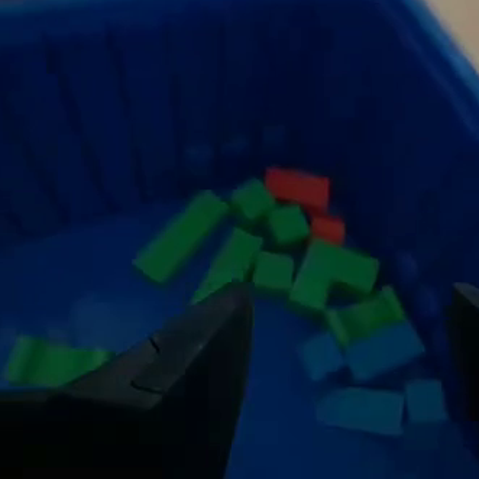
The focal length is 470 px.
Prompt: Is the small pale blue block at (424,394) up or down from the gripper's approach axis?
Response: Go down.

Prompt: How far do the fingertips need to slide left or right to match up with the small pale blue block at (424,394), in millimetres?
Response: About 76 millimetres to the right.

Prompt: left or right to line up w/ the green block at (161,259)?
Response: Left.

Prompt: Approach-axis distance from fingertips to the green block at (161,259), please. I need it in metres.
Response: Approximately 0.240 metres.

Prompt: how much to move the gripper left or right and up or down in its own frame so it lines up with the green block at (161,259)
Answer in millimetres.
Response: Move the gripper 123 millimetres to the left and 104 millimetres down.

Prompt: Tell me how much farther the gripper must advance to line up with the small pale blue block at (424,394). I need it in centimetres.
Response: 17.3 centimetres or so.

